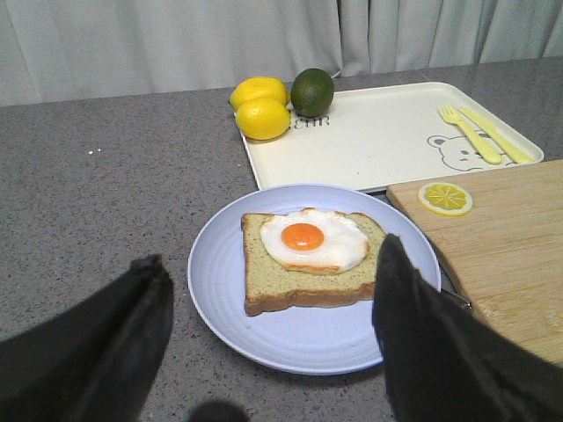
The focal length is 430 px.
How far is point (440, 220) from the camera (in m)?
0.45
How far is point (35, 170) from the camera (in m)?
0.57
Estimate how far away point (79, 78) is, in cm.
70.9
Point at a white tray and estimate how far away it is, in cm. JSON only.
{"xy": [380, 138], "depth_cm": 62.1}
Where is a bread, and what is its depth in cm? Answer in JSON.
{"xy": [274, 287], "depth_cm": 37.2}
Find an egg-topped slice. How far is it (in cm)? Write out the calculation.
Position in the image: (313, 241)
Edge pixels: (262, 241), (368, 241)
Apparent span = 368 − 262 = 106 px
Real span ≈ 9.9 cm
Depth = focal length × real span / apparent span = 430 × 9.9 / 106 = 40.2 cm
